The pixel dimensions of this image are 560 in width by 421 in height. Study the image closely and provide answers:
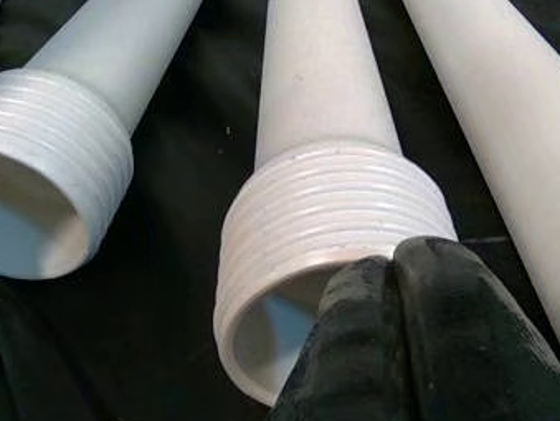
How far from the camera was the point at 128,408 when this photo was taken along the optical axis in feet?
0.465

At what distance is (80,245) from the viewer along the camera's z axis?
0.153m

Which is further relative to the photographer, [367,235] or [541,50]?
[541,50]

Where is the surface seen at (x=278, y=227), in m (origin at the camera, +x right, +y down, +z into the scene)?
(0.000, 0.003, 0.122)

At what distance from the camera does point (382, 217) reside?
0.118 meters

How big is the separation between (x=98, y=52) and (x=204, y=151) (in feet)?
0.133

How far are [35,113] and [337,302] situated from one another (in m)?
0.104

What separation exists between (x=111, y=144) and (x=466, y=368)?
120 millimetres

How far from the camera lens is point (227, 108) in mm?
222

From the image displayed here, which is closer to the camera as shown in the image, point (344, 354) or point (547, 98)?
point (344, 354)

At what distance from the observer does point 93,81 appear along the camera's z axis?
6.85 inches

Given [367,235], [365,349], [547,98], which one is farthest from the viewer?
[547,98]

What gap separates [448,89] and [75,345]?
118mm

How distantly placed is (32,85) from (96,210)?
0.120 ft

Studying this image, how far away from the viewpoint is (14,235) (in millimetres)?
158

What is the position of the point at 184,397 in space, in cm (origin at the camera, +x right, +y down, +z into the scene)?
(-2.0, 3.9, 14.2)

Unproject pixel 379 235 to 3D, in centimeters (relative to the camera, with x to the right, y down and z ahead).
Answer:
(1.7, 0.4, 11.4)

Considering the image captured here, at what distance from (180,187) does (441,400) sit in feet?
0.455

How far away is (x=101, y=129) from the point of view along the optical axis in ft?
0.530

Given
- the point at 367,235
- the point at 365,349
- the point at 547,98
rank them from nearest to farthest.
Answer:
1. the point at 365,349
2. the point at 367,235
3. the point at 547,98

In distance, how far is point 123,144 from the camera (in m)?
0.167

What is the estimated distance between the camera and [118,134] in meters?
0.167

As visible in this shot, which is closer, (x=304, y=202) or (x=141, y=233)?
(x=304, y=202)
